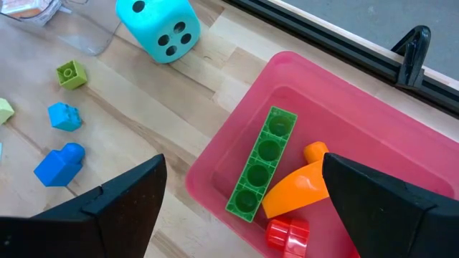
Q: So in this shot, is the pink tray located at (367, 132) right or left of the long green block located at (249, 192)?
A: Right.
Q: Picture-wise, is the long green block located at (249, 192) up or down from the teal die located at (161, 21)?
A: Down.
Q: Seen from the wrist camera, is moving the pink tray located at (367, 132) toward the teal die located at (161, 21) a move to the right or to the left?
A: Left.
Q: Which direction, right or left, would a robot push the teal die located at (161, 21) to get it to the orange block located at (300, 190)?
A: Right.
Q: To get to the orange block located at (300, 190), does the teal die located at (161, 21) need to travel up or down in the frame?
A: Down.
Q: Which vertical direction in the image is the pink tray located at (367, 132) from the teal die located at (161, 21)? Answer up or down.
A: Down.
